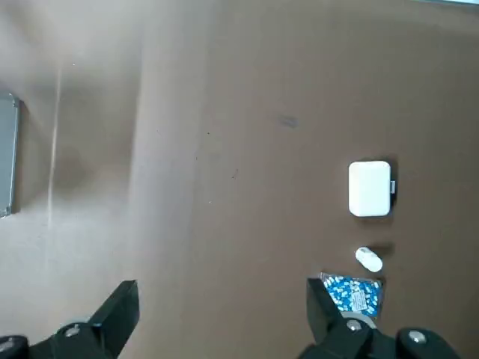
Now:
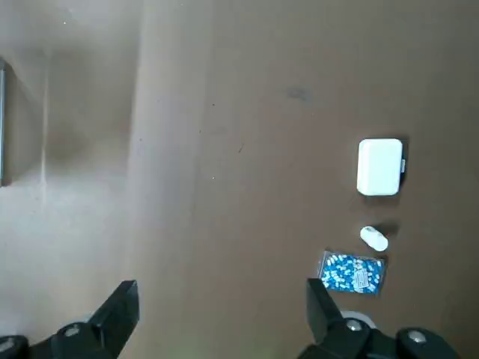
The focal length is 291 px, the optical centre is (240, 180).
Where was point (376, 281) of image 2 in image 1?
[375, 303]
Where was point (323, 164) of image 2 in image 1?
[315, 187]
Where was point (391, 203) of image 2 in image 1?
[385, 225]
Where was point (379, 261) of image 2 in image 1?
[376, 282]
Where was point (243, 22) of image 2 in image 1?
[235, 58]
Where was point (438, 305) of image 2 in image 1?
[441, 329]
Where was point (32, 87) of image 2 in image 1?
[43, 121]
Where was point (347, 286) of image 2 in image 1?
[345, 308]
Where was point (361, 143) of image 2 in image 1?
[350, 165]
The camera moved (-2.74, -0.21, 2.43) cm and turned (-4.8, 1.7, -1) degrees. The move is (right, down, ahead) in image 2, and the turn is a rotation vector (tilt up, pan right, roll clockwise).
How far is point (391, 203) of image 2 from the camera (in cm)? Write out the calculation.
Match in image 1: (385, 225)
Lens distortion: small
With the camera's turn undone = (385, 225) rotated by (4.8, -1.7, 1) degrees = (372, 202)
Shift in x = 372 - 391 = -19 px
Pixels from centre = 372 - 240 = 132 px
Depth = (focal length * move right - pixels from centre * move ahead) / shift = (291 * (-2.74) - 132 * 2.43) / (-19) = (-797.34 - 320.76) / (-19) = -1118.1 / (-19) = 58.8 cm
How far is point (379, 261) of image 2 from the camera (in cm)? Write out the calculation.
Match in image 1: (376, 282)
Lens distortion: small
With the camera's turn undone = (376, 282) rotated by (4.8, -1.7, 1) degrees = (361, 256)
Shift in x = 361 - 379 = -18 px
Pixels from centre = 361 - 240 = 121 px
Depth = (focal length * move right - pixels from centre * move ahead) / shift = (291 * (-2.74) - 121 * 2.43) / (-18) = (-797.34 - 294.03) / (-18) = -1091.37 / (-18) = 60.6 cm
